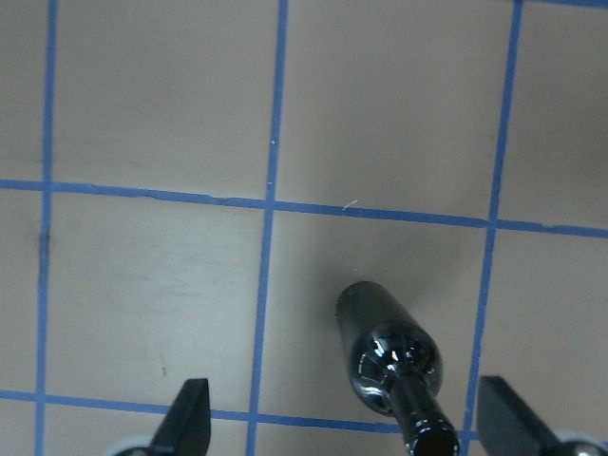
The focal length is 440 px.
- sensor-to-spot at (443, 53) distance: 47.8 cm
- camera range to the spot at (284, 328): 50.3 cm
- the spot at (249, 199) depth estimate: 49.4 cm
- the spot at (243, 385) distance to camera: 50.8 cm
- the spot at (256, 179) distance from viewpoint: 49.3 cm
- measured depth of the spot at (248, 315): 50.3 cm
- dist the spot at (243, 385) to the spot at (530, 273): 34.9 cm
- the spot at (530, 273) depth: 49.0 cm
